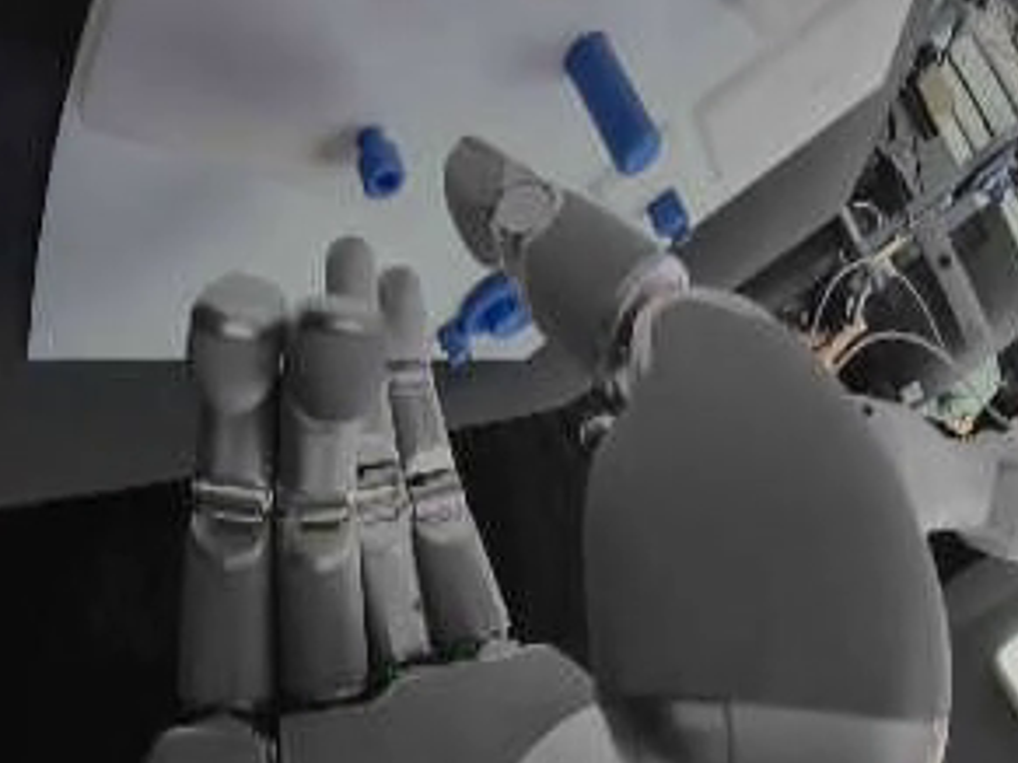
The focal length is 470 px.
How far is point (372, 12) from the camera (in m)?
0.102
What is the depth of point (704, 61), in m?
0.190
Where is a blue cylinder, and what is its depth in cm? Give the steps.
Location: (617, 110)
Edges: (577, 43), (646, 165)
Size in pixels = sqrt((646 - 577)**2 + (165 - 43)**2) = 140 px
Real size ~ 4.0 cm
Distance from the camera = focal length * real size / size in pixels = 470 * 4.0 / 140 = 13.4 cm
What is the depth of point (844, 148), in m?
0.389
